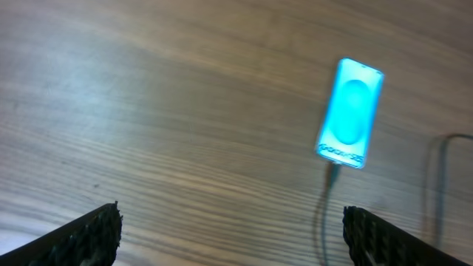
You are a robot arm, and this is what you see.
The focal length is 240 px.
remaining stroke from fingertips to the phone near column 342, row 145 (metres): 0.22
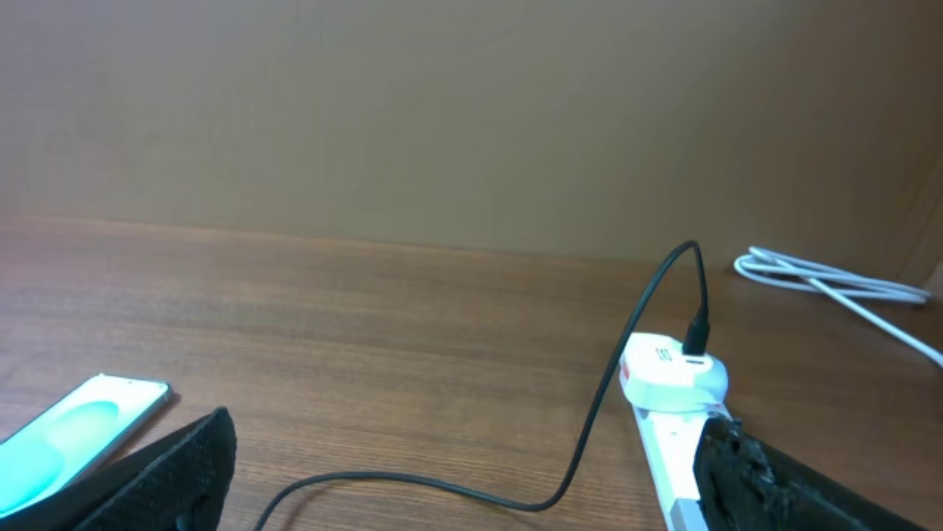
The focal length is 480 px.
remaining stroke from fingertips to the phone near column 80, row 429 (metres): 0.17
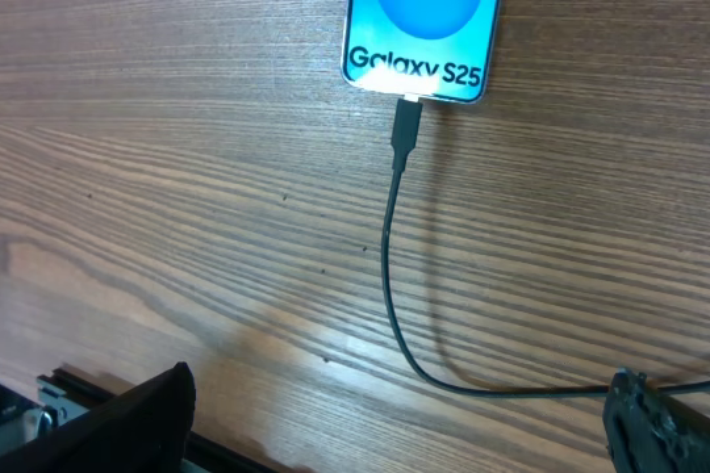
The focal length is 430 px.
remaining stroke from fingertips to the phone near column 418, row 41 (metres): 0.14
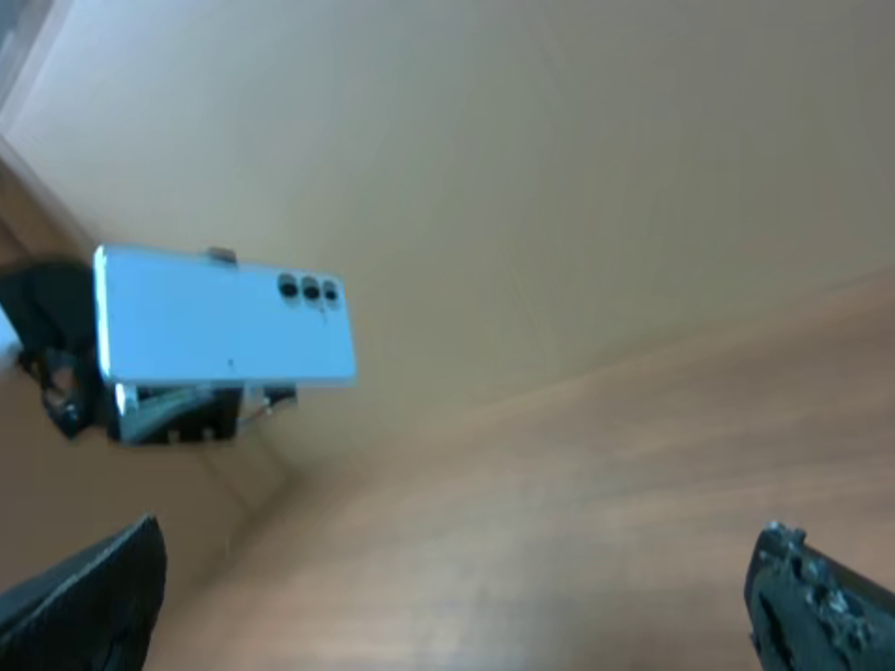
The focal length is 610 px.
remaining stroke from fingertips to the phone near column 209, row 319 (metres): 0.22
